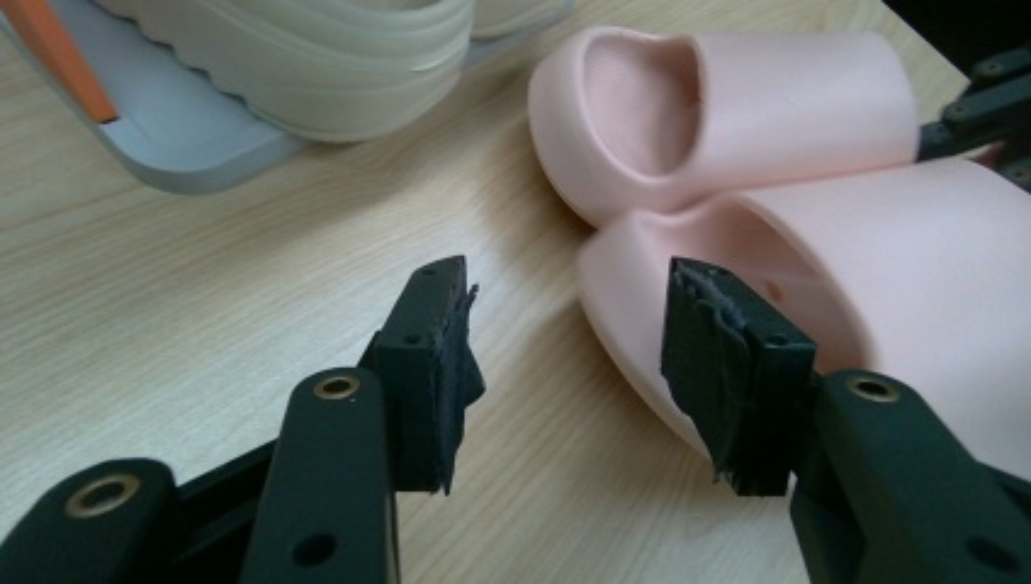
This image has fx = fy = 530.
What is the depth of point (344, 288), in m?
0.183
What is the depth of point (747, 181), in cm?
19.3
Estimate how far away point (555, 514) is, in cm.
17.3
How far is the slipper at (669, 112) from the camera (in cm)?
19.5
